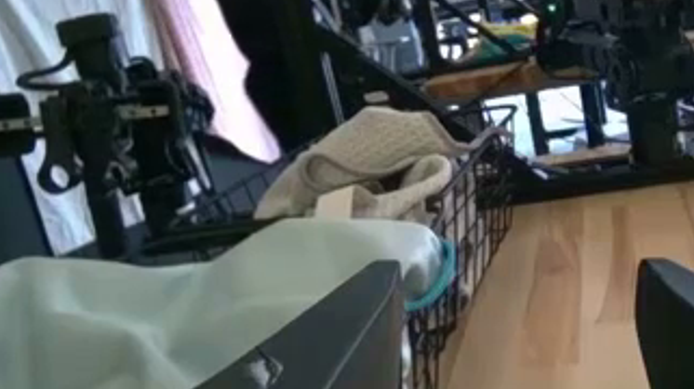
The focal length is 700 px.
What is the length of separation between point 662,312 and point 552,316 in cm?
44.3

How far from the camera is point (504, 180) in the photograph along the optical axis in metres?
0.749

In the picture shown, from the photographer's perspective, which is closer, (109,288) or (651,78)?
(109,288)

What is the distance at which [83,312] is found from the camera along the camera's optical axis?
1.034ft

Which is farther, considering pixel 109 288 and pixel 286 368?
pixel 109 288

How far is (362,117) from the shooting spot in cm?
53.9

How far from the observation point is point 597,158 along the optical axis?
2.596ft

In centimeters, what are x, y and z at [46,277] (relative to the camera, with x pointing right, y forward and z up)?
(-12.6, 32.9, -3.5)

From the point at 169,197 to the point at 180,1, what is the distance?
119.81 inches

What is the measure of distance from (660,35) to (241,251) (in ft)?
1.666

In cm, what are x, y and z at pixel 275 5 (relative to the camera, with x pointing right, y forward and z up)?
(-7.4, 78.3, 20.5)

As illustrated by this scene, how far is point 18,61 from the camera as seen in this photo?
3.055m

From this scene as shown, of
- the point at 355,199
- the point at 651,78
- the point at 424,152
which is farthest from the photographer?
the point at 651,78

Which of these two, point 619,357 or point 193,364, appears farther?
point 619,357

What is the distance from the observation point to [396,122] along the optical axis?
0.517 m

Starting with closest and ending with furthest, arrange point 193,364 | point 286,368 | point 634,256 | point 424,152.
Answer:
point 286,368
point 193,364
point 424,152
point 634,256

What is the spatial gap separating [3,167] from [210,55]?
4.430 ft

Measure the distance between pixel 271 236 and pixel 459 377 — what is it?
0.202 meters

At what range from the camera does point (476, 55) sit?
215.1 centimetres

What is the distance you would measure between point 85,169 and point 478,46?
5.479ft

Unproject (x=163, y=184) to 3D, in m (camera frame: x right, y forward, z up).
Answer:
(-0.221, 0.925, 0.013)

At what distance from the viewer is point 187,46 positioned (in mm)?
3800

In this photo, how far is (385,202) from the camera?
0.421 meters
